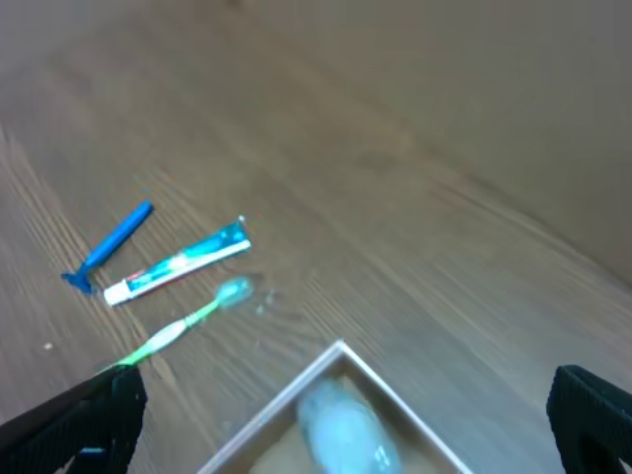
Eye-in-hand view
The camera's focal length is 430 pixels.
Tell me how far into the scene the spot at <298, 100> sits, measured from the camera. [centimeters] -> 56.6 centimetres
What depth would a depth sensor at the camera report for the spot at <460, 261> (centimeters)? -> 43.1 centimetres
farther from camera: the spot at <391, 169> or the spot at <199, 50>? -> The spot at <199, 50>
